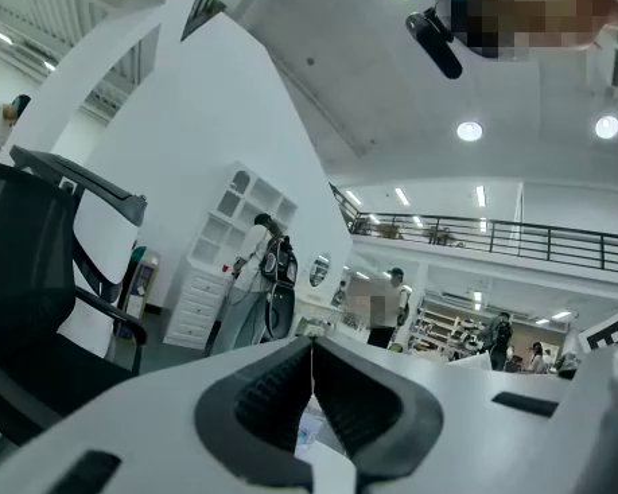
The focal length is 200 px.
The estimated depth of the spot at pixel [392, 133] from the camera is 207.1 in.
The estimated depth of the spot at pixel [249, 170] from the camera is 81.1 in.
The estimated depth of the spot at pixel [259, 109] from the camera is 84.8 in.
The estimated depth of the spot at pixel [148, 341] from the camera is 52.8 in.
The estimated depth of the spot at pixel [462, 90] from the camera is 120.2 in.
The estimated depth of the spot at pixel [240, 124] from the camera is 80.6 in.
